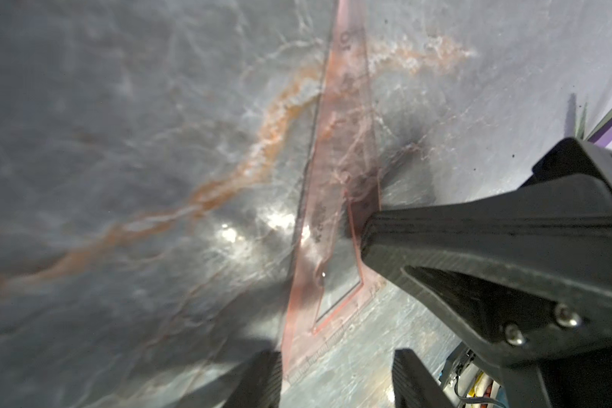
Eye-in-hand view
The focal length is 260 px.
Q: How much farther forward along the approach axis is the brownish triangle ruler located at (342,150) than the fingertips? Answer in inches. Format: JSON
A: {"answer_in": 0.7}
